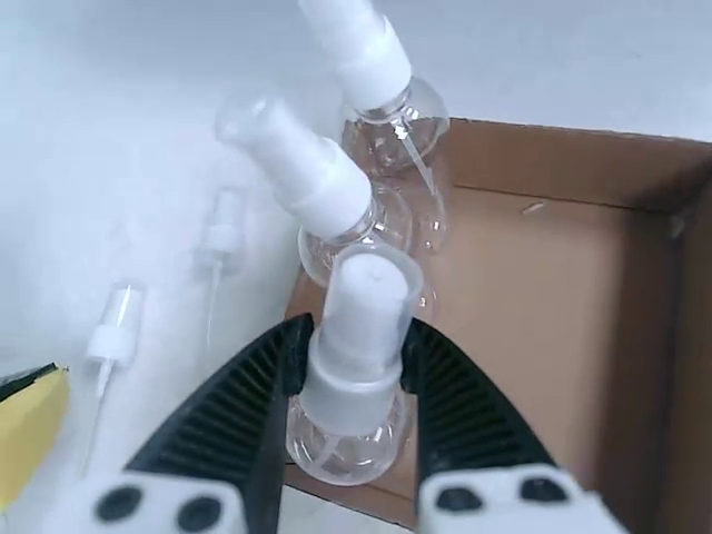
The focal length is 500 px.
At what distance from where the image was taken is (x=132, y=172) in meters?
0.320

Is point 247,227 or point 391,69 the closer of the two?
point 391,69

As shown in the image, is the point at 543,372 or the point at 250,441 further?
the point at 543,372

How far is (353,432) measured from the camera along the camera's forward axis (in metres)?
0.133

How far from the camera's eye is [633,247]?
0.232 meters

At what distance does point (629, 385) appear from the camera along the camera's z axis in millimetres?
211

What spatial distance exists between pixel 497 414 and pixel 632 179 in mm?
169

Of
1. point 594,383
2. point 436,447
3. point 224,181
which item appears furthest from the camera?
point 224,181

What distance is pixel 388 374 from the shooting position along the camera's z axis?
12.7 centimetres

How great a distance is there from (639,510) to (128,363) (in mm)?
242

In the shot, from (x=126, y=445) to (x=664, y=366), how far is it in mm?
253

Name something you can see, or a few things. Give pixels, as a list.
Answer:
- capped bottle (339, 439)

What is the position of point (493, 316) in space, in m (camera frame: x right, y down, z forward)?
(0.058, 0.023, 0.234)

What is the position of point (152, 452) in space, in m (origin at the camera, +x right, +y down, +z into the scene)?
(-0.036, 0.031, 0.084)

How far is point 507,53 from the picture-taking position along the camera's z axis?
287 millimetres

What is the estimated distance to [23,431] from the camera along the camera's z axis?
0.585ft

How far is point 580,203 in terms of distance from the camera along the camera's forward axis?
0.245m

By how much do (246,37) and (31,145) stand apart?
16.9 centimetres
